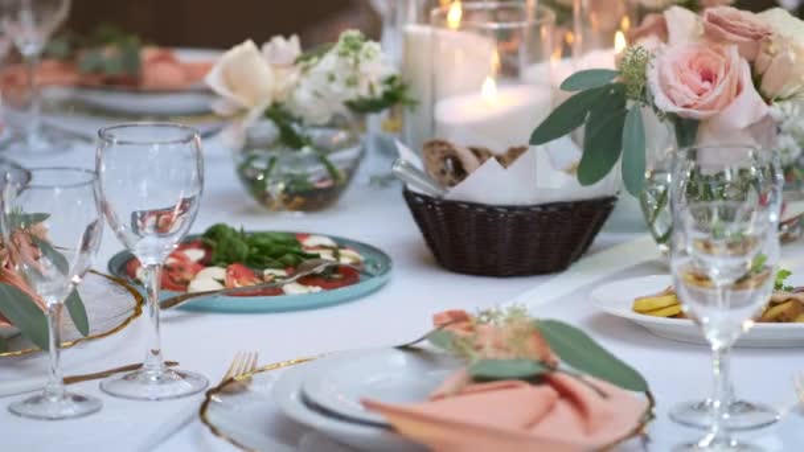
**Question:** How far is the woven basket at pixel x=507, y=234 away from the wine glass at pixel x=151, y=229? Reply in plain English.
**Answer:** The Euclidean distance from the woven basket at pixel x=507, y=234 to the wine glass at pixel x=151, y=229 measures 0.45 meters.

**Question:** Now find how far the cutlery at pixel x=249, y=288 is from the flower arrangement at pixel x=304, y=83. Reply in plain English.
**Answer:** The distance of the flower arrangement at pixel x=304, y=83 from the cutlery at pixel x=249, y=288 is about 0.45 meters.

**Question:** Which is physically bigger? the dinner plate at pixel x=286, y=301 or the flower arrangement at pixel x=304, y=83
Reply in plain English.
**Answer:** Of the two objects, the dinner plate at pixel x=286, y=301 and the flower arrangement at pixel x=304, y=83, the larger is the dinner plate.

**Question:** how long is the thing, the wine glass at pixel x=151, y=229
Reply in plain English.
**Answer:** A ruler laid along the wine glass at pixel x=151, y=229 would read about 0.23 meters.

